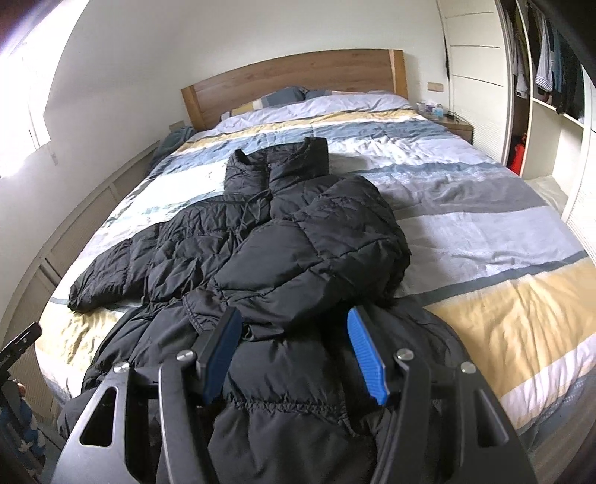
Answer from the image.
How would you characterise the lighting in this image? Bright, with an overexposed window
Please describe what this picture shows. The picture shows a bedroom in which a padded garment is spread out on a striped bed, with a pair of gripper jaws in the foreground and an open wardrobe to the right.
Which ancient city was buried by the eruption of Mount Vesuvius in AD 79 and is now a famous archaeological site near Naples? The city was Pompeii.
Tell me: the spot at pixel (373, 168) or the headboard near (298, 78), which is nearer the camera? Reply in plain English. I'd say the spot at pixel (373, 168).
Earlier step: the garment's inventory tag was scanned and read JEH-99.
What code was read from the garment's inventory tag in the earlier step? The inventory tag read JEH-99.
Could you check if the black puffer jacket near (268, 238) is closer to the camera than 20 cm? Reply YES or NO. NO
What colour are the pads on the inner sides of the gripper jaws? Blue
